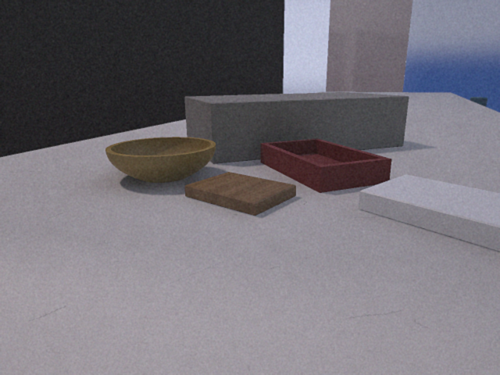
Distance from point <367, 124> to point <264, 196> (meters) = 0.23
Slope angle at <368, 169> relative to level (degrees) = 90
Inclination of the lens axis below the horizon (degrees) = 17
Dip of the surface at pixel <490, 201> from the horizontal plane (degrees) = 0
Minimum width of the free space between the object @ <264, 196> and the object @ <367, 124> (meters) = 0.07
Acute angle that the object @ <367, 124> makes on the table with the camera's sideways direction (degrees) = 21
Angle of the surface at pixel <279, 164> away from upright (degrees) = 0
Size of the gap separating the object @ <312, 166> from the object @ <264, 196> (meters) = 0.02
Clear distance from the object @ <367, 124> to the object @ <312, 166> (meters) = 0.01
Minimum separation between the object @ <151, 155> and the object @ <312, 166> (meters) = 0.05
